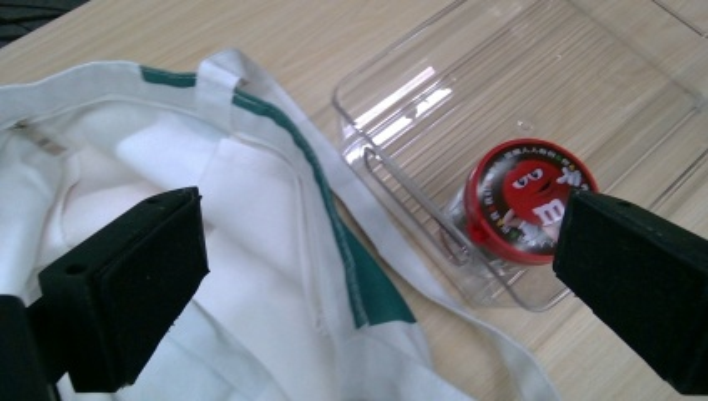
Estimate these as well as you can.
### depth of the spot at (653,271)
Its depth is about 6.9 cm.

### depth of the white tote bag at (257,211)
Its depth is about 21.9 cm.

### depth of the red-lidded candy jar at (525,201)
Its depth is about 17.6 cm.

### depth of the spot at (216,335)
Its depth is about 23.0 cm.

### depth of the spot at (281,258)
Its depth is about 21.6 cm.

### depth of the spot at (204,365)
Its depth is about 22.7 cm.

